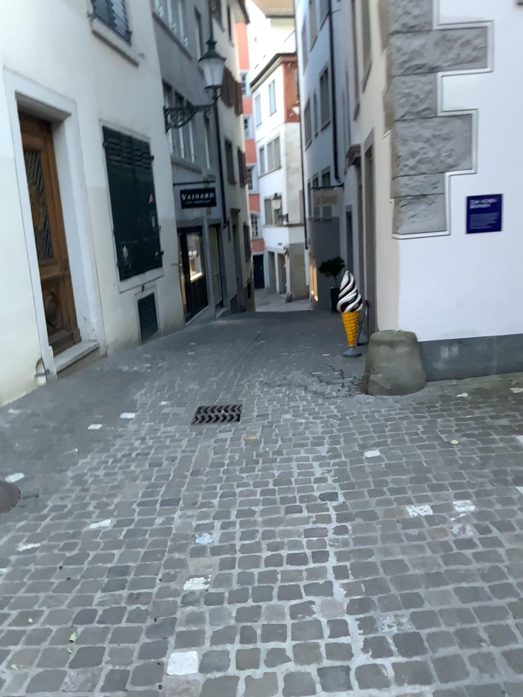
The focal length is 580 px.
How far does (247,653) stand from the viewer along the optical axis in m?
1.81

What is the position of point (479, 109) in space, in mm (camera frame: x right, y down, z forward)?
(1622, -1718, 4277)

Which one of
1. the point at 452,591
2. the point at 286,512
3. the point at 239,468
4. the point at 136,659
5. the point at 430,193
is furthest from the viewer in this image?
the point at 430,193

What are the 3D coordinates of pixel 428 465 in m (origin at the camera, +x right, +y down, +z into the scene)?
(0.88, 0.66, 3.05)

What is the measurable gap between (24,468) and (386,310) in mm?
2897

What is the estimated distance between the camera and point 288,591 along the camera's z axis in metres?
2.10

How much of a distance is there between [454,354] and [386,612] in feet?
10.0

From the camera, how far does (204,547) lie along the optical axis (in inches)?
97.0

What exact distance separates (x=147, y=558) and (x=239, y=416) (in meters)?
1.94

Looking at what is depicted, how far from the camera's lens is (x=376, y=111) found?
456cm

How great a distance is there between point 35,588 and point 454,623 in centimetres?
155

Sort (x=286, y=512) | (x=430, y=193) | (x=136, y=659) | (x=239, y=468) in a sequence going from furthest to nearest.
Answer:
(x=430, y=193)
(x=239, y=468)
(x=286, y=512)
(x=136, y=659)

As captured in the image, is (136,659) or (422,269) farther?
(422,269)

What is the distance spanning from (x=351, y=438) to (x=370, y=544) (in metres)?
1.28

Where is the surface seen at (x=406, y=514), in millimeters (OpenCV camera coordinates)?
(641, 765, 2543)

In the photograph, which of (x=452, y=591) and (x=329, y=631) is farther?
(x=452, y=591)

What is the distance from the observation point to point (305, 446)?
3551 mm

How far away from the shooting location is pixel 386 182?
4449 millimetres

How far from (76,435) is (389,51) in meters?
3.59

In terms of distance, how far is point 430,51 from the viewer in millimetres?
4191

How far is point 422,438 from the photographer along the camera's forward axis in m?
3.45

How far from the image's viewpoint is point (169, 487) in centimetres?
313

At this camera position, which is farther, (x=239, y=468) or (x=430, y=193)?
(x=430, y=193)
